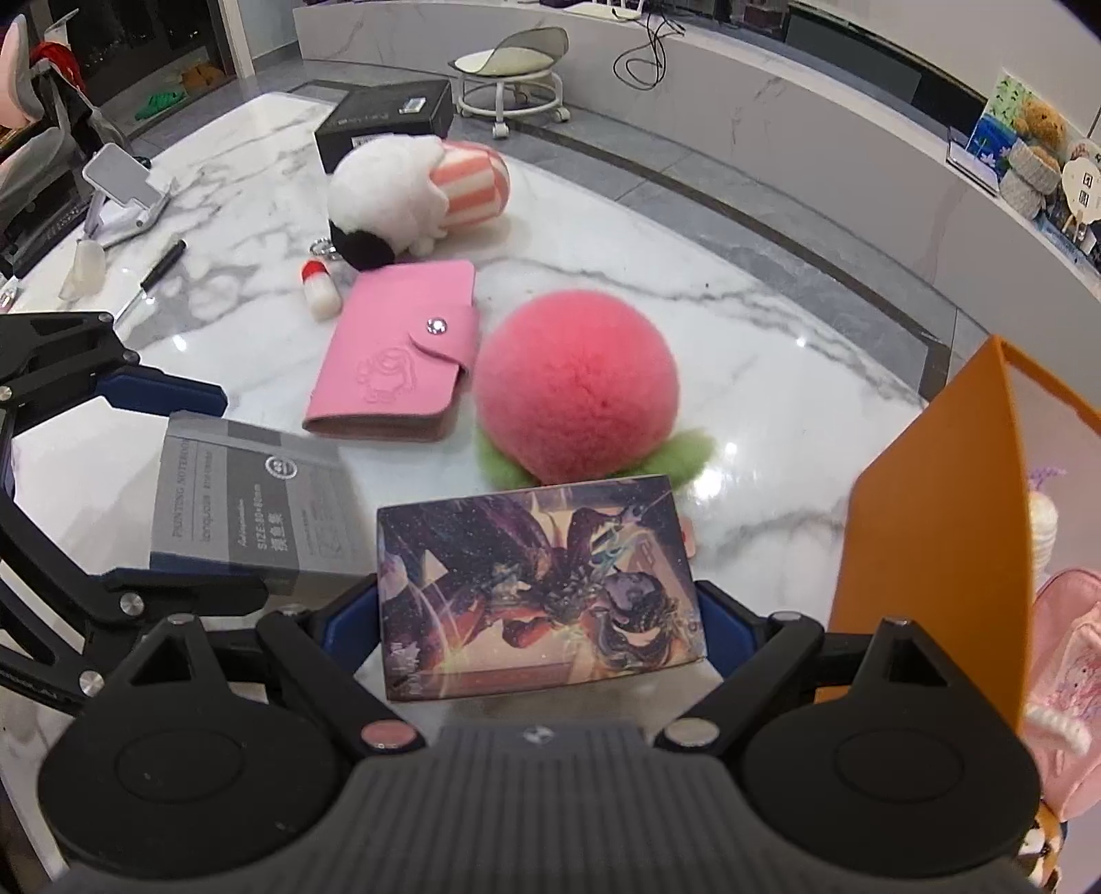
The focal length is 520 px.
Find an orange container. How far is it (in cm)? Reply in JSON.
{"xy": [943, 496], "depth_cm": 14.2}
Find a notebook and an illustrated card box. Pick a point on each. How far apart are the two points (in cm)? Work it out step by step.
Notebook: at (255, 509), depth ≈ 16.1 cm
Illustrated card box: at (544, 592), depth ≈ 11.7 cm
Gap in the image plane ≈ 10.2 cm
Depth gap = 16.1 - 11.7 = 4.4 cm
Straight-line distance = √(gap in the image plane² + depth gap²) = √(10.2² + 4.4²) = 11.1 cm
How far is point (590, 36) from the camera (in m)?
1.04
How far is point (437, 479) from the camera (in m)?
0.23
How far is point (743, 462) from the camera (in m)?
0.24
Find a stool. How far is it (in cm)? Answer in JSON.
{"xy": [510, 69], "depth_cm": 102.6}
